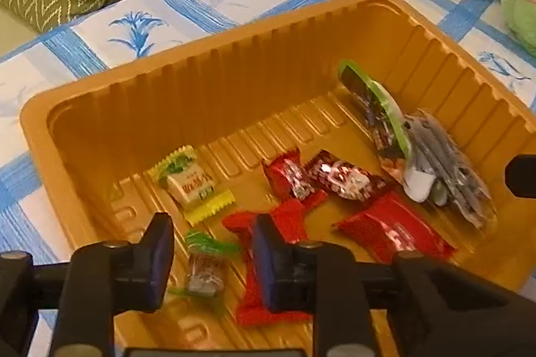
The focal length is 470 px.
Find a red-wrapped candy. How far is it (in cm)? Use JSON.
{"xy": [288, 178], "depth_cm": 26.4}
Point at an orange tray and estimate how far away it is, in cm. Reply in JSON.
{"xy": [246, 94], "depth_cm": 30.0}
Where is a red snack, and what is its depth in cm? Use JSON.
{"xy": [336, 176], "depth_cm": 27.2}
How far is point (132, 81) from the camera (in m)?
0.251
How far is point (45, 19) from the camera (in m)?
0.831
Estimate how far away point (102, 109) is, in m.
0.249
